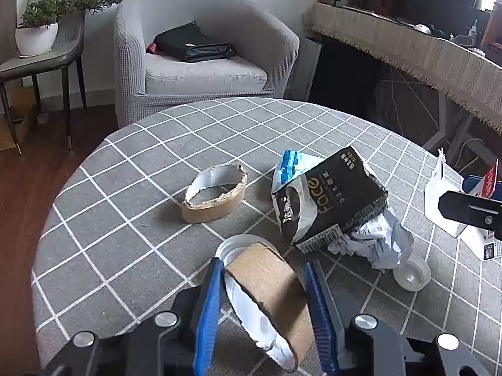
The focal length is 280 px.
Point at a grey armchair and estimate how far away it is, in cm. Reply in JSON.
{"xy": [152, 84], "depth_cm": 87.3}
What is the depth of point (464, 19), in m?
0.888
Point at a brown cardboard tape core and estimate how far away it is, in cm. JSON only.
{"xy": [221, 175], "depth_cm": 22.7}
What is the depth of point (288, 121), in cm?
35.5
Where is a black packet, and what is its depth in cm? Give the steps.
Location: (329, 200)
Endpoints: (281, 230), (372, 174)
Apparent size = √((372 - 281)² + (230 - 174)²) = 107 px
Real size ≈ 7.1 cm
Distance = focal length · real size / apparent size = 280 · 7.1 / 107 = 18.6 cm
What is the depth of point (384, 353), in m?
0.061
